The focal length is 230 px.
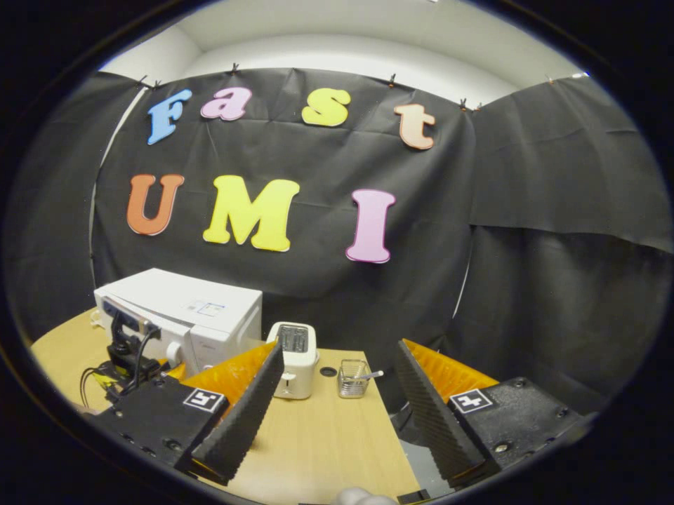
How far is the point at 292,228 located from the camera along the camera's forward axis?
83.5 centimetres

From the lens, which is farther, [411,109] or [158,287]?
[411,109]

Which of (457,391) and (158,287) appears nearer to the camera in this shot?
(457,391)

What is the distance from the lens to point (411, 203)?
0.82 metres

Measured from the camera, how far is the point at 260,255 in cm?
82.5

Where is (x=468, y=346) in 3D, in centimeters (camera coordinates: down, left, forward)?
(41.8, -52.2, 69.4)

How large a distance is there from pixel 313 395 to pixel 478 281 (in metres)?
0.74

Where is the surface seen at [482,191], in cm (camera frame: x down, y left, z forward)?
(-29.5, -61.7, 76.6)

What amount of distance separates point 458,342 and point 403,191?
747 millimetres

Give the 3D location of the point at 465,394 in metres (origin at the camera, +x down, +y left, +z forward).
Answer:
(0.067, -0.055, 0.063)

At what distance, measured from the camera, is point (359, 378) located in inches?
19.29

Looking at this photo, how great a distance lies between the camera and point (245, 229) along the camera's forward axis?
821 millimetres

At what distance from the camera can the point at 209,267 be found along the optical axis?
799 millimetres

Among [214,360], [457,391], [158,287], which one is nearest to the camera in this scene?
[457,391]

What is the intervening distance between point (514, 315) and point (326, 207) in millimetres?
807

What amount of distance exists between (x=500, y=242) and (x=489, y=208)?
6.64 inches

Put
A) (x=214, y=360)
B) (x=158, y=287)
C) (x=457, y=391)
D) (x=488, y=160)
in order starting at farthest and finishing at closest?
(x=488, y=160), (x=158, y=287), (x=214, y=360), (x=457, y=391)

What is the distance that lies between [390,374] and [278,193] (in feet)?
3.46

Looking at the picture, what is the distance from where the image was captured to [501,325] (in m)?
0.56

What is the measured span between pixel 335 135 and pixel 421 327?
3.272ft

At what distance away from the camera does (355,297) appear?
0.86 m

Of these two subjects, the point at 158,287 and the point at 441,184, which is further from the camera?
the point at 441,184

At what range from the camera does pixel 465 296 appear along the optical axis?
0.81 metres
